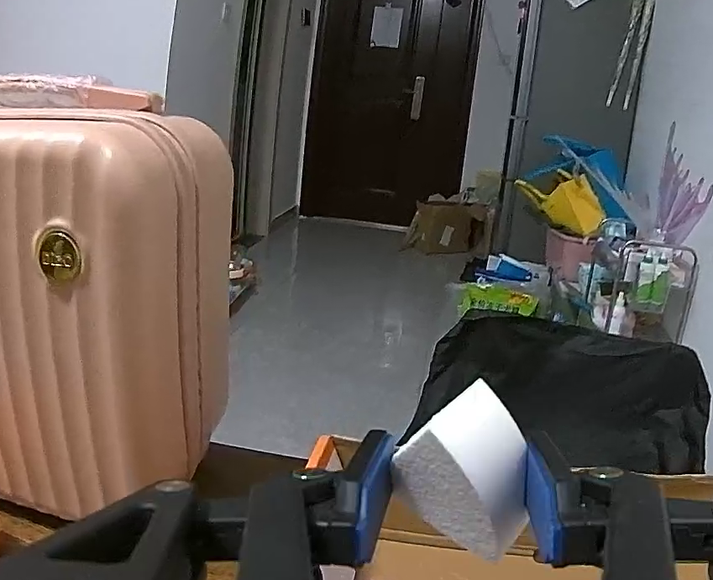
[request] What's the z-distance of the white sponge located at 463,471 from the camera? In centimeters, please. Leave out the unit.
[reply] 12.6
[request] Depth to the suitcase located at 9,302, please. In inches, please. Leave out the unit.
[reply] 11.4
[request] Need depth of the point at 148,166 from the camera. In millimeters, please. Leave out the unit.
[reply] 282
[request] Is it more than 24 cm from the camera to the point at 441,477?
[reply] No
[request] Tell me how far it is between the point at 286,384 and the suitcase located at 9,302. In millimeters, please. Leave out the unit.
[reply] 1965
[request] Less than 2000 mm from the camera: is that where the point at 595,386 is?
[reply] Yes
